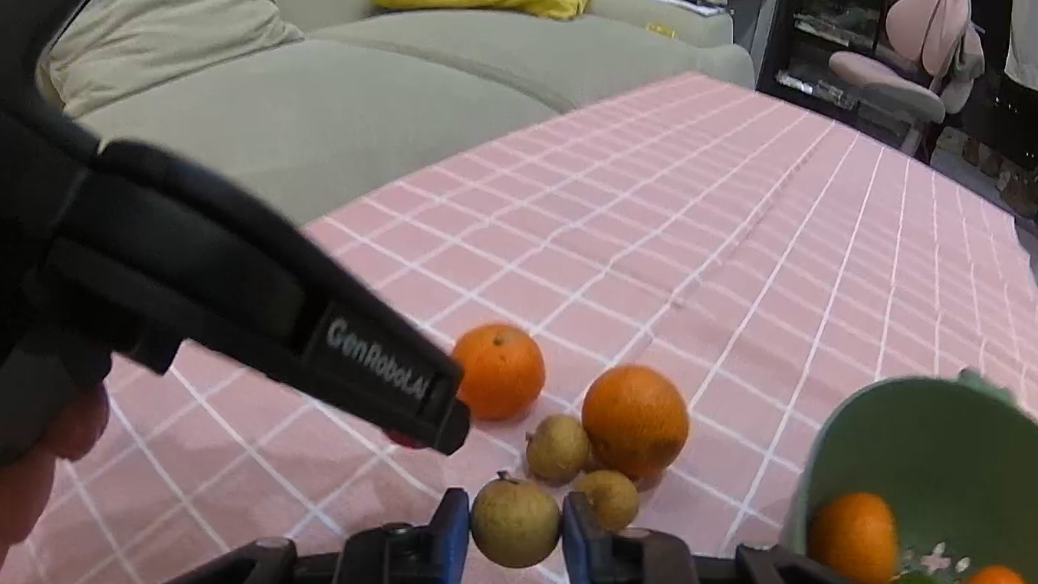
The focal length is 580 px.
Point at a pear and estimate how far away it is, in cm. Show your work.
Position in the image: (557, 449)
Opposite edges: (536, 427), (579, 472)
Size in the image = sqrt((579 - 536)^2 + (472 - 427)^2) = 62 px
Physical size: about 2.5 cm
Distance from the camera = focal length * physical size / size in the image = 580 * 2.5 / 62 = 23.4 cm
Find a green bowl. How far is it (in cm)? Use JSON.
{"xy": [967, 474], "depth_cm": 19.5}
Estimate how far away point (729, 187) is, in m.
0.493
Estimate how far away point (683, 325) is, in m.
0.328
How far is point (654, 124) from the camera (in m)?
0.608
